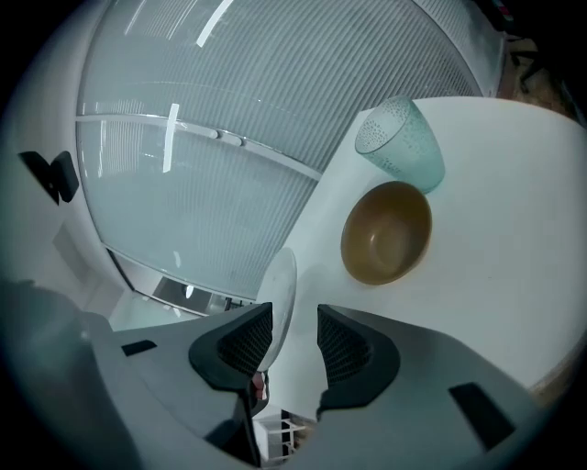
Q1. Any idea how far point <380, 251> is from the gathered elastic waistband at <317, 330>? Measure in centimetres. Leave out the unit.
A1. no gathered elastic waistband visible

Q2. Where along the depth axis is point <244, 244>, counting from the camera? Measure in centimetres. Leave out the unit.
A2. 78.9

Q3. Guess how far point <255, 216> is from the lens. Measure in centimetres. Leave out the unit.
A3. 68.1

Q4. What distance is there between the brown bowl at <386, 232> and point <182, 317>? Measure in centimetres. Leave out the unit.
A4. 239.5

